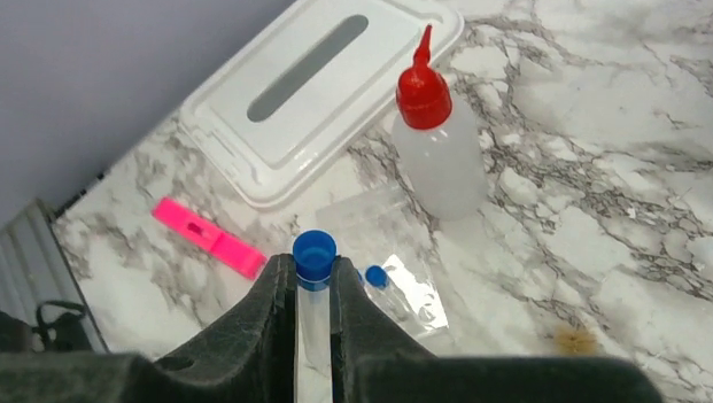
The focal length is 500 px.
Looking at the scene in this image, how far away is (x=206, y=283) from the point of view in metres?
0.467

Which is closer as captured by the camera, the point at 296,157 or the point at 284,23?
the point at 296,157

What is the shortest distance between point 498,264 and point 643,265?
97 mm

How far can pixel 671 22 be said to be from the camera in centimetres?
44.3

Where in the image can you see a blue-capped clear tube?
(315,250)

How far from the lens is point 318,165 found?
0.479 metres

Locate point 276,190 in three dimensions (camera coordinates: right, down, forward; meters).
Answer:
(-0.077, -0.011, 0.473)

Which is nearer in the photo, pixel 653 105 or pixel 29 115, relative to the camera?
pixel 653 105

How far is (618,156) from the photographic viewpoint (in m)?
0.398

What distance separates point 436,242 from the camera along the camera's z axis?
16.21 inches

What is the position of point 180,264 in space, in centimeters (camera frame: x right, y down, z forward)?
(-17.5, 6.3, 48.6)

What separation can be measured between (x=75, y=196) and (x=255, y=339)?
2.067 ft

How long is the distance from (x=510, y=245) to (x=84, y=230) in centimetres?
46.3

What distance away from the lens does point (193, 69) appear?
645 millimetres

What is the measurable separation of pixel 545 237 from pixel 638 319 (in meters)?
0.083

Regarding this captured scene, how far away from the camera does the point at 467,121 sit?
0.338 m

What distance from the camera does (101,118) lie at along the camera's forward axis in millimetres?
602

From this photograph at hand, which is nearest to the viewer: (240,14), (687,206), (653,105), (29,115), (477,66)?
(687,206)
